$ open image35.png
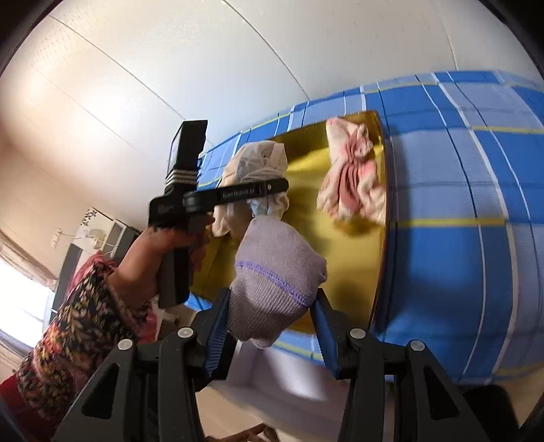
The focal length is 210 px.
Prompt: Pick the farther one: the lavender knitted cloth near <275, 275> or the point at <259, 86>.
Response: the point at <259, 86>

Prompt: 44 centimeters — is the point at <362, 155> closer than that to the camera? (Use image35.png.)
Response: yes

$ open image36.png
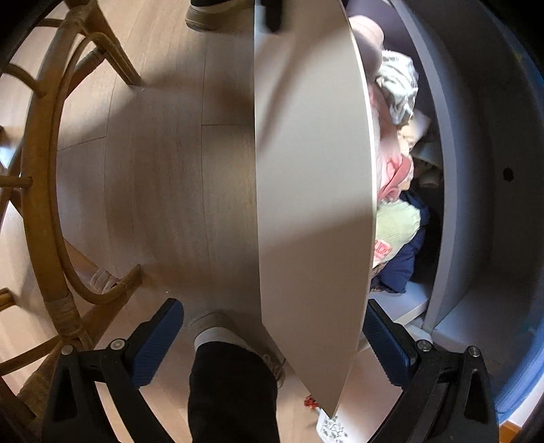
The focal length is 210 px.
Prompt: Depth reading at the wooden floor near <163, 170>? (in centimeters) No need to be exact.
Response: 28 centimeters

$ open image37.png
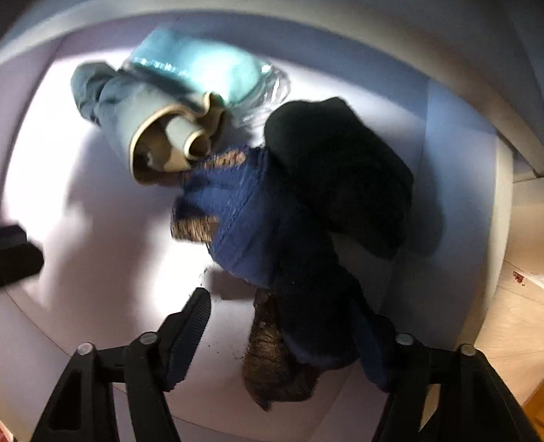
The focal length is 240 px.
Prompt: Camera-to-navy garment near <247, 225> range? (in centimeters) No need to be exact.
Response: 11 centimeters

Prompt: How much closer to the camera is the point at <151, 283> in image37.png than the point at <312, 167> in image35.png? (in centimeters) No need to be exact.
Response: 16 centimeters

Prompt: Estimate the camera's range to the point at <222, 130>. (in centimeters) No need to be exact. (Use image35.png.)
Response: 62 centimeters

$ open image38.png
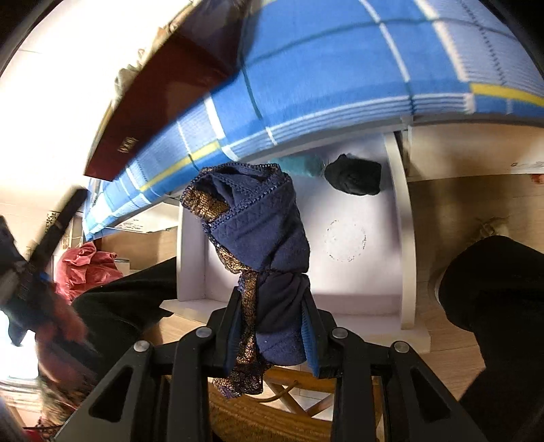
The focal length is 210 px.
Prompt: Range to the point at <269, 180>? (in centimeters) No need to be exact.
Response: 10 centimeters

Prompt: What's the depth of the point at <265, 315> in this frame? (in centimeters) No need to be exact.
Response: 10 centimeters

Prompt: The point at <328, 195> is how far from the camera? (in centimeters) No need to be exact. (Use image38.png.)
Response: 29 centimeters

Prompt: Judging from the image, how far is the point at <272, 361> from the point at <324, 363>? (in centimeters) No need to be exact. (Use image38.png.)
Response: 4 centimeters

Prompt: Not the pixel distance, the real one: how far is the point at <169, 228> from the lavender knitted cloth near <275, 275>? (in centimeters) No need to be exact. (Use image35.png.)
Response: 15 centimeters

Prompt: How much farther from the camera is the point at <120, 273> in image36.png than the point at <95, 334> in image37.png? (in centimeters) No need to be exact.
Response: 12 centimeters

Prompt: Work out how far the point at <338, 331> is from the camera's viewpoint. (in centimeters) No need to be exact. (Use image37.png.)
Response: 10 centimeters

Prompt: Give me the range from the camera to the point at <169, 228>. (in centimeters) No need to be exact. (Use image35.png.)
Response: 21 centimeters

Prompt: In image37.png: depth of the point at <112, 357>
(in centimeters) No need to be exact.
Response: 6 centimeters

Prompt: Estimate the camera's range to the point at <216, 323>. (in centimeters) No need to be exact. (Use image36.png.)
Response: 34 centimeters

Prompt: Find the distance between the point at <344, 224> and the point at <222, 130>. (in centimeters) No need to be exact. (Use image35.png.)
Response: 56 centimeters

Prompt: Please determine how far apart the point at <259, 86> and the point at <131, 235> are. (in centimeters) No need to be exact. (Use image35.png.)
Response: 249 centimeters

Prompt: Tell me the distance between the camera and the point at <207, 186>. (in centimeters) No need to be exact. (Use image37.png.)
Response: 12 centimeters

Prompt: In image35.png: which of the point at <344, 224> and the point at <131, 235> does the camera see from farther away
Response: the point at <131, 235>

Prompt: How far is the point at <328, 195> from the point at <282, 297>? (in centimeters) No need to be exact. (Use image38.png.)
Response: 23 centimeters

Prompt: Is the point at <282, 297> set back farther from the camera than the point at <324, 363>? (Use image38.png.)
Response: yes

